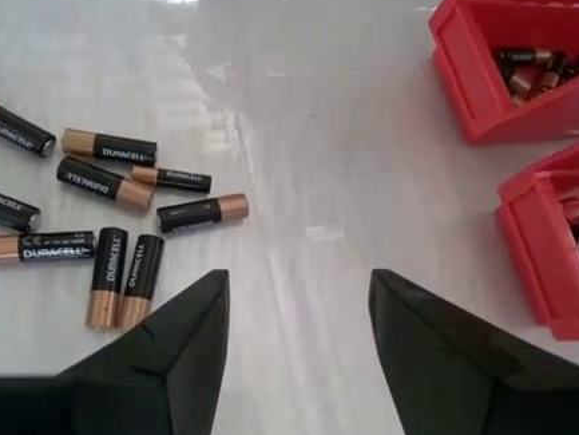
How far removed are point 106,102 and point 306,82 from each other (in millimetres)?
131

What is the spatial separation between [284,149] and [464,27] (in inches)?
5.69

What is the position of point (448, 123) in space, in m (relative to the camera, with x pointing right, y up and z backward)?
(0.115, 0.068, -0.324)

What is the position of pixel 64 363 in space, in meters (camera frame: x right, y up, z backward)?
(-0.104, -0.068, -0.194)

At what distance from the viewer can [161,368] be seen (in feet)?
0.194

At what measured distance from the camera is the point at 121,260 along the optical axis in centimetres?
20.7

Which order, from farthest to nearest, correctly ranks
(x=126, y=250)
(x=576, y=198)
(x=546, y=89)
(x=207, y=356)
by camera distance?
(x=546, y=89) > (x=576, y=198) > (x=126, y=250) > (x=207, y=356)

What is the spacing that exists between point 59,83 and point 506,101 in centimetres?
26.7

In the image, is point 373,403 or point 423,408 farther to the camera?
point 373,403

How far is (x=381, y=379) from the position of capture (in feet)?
0.784

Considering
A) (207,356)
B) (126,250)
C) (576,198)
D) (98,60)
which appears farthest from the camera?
(576,198)

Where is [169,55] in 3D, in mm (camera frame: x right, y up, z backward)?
(-77, 103, -271)

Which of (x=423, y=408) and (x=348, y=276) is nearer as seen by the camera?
(x=423, y=408)

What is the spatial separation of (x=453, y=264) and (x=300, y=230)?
10.3 cm

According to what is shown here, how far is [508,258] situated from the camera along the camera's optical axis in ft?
0.970

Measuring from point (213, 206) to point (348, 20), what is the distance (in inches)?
7.67

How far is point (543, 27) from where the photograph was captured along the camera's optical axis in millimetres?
346

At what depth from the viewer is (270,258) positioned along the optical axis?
0.244 meters

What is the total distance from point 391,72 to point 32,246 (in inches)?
10.35

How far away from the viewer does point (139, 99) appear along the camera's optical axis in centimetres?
25.4

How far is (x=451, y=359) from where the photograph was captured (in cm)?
7.2

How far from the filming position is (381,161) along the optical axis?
0.292 meters

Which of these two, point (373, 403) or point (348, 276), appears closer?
point (373, 403)
